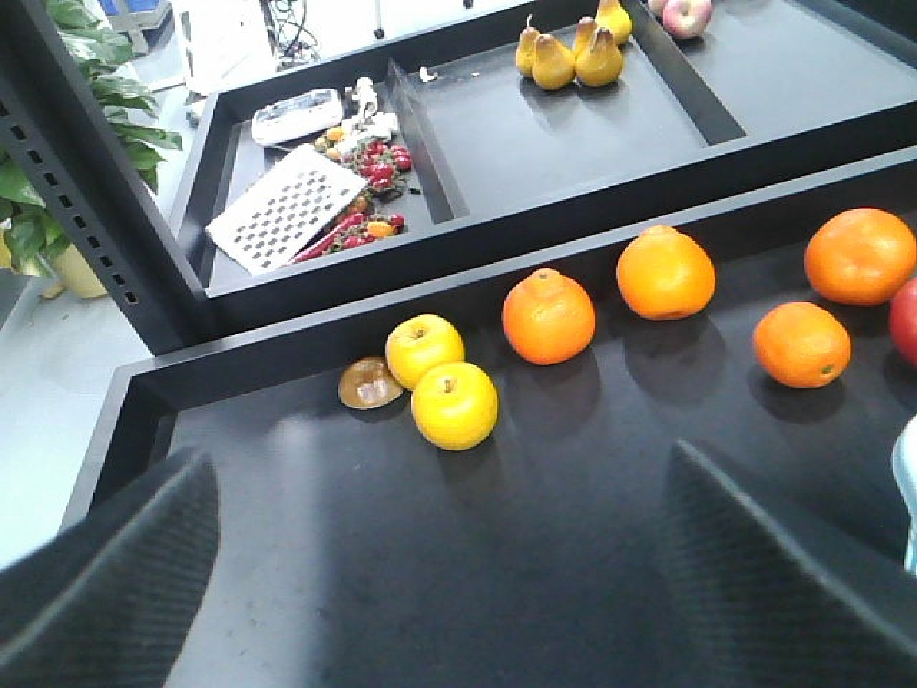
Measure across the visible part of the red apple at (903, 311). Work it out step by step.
Physical size ≈ 6.0 cm
Edge pixels: (903, 285), (903, 356)
Size in pixels = 356 - 285 = 71 px
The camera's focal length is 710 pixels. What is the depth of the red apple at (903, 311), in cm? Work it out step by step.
Distance = focal length · physical size / size in pixels = 710 · 6.0 / 71 = 60.0 cm
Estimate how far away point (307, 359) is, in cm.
81.0
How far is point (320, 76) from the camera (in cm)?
139.9
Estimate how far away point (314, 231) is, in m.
1.01
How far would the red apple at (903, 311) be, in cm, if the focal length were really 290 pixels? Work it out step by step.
Distance = focal length · physical size / size in pixels = 290 · 6.0 / 71 = 24.5 cm
